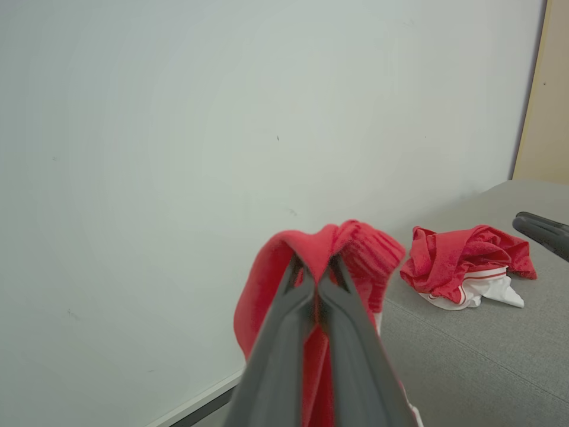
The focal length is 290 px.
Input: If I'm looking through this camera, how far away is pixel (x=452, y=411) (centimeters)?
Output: 40.5 centimeters.
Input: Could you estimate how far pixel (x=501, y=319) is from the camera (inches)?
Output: 16.1 inches.
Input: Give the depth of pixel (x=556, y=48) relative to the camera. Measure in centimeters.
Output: 108.2 centimeters.
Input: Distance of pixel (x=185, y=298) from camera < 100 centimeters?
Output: Yep.
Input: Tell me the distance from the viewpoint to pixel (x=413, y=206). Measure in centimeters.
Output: 99.4 centimeters.
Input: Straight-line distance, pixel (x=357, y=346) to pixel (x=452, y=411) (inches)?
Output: 19.9 inches.
